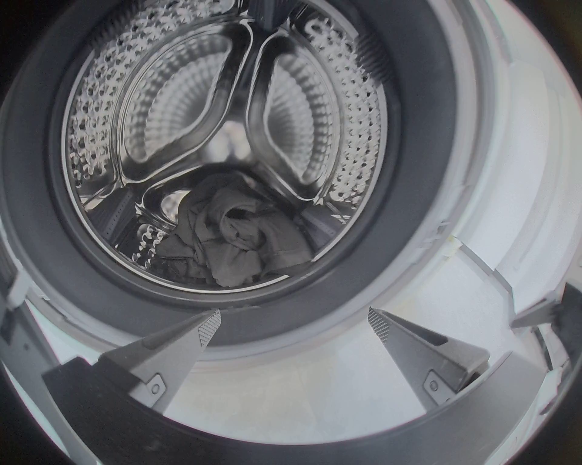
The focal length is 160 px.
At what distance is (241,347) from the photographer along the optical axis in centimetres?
13.8

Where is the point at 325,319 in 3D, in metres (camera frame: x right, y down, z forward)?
(0.036, 0.089, 0.145)

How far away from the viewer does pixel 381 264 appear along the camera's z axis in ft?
0.432

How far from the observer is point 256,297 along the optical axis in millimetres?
185

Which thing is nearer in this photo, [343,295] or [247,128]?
[343,295]

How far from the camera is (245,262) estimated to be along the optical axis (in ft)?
0.605

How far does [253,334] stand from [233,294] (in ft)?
0.189

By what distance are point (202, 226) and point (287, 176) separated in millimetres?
229

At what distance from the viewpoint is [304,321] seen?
152mm

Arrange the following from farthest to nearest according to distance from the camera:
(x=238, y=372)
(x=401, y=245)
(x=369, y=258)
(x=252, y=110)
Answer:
(x=252, y=110), (x=238, y=372), (x=369, y=258), (x=401, y=245)

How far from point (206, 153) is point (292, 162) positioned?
0.183 meters

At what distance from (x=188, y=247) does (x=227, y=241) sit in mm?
84

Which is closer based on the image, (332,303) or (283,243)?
(332,303)

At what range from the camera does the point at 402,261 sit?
0.396 feet

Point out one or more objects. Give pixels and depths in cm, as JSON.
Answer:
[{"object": "steel drum", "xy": [182, 109], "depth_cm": 20.0}]

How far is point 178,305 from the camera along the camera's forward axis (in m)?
0.145

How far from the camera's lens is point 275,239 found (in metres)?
0.185

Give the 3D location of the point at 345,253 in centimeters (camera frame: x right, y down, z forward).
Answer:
(6.2, 2.5, 17.1)
